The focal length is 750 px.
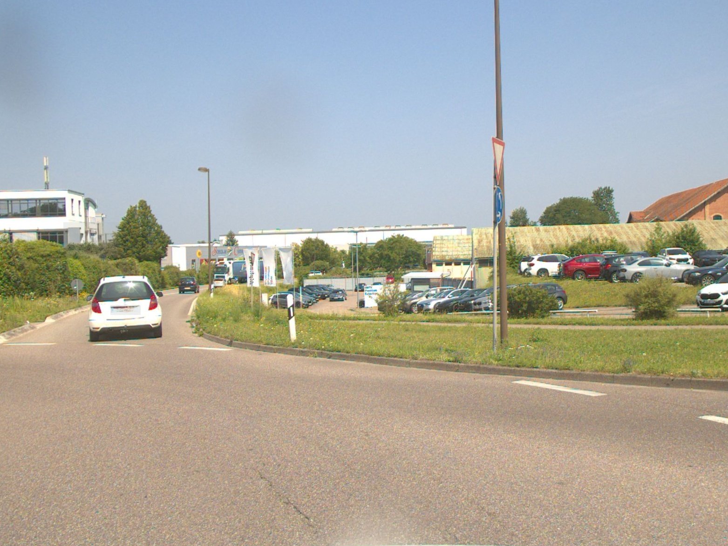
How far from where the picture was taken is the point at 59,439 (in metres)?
7.50

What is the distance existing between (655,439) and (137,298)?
578 inches

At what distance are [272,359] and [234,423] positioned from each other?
5966mm

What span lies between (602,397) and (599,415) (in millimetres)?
1129

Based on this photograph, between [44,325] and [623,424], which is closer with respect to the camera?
[623,424]

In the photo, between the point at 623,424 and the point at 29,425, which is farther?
the point at 29,425

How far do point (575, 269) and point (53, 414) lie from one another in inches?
1628

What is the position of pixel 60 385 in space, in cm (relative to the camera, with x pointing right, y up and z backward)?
(-451, -159, -1143)

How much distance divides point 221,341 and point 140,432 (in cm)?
1045

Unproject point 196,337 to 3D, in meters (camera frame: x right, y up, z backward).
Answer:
(-4.41, -1.61, -20.12)

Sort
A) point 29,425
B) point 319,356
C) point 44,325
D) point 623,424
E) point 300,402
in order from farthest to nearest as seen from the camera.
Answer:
point 44,325 > point 319,356 > point 300,402 > point 29,425 > point 623,424

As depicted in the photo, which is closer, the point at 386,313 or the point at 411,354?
the point at 411,354

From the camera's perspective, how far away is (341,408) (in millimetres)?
8711

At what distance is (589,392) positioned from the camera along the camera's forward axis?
30.2 feet

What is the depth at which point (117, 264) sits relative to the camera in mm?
79434

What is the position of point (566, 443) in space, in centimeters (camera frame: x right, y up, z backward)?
(183, -147, -673)

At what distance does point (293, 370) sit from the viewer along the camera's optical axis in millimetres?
12411

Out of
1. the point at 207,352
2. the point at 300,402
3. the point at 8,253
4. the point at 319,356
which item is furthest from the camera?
the point at 8,253

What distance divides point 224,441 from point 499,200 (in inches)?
272

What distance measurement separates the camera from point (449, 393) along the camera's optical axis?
9522mm

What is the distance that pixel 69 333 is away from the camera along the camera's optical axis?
2329 cm

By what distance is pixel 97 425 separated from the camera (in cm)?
822

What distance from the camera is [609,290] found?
40.3 m
